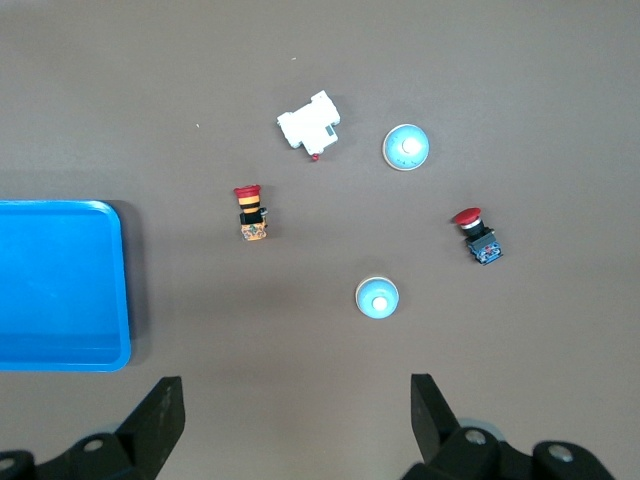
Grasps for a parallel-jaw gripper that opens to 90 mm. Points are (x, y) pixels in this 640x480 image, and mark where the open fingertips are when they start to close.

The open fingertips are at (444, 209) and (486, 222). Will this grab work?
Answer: No

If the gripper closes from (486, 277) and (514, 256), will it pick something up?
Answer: No

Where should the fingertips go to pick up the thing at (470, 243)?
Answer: [[458, 244], [494, 225]]

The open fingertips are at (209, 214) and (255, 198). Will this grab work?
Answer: No

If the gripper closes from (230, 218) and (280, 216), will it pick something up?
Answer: Yes

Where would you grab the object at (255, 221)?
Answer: [[235, 215], [274, 208]]

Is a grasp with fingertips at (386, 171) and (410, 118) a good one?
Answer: Yes

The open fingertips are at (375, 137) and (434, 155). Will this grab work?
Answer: Yes

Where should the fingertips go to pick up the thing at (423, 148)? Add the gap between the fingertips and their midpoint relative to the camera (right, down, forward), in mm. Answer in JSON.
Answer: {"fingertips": [[393, 120], [414, 175]], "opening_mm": 81, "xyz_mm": [115, -131, 544]}

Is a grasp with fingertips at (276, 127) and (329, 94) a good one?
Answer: Yes

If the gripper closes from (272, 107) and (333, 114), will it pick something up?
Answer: No

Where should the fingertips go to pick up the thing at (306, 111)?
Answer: [[284, 143], [343, 117]]

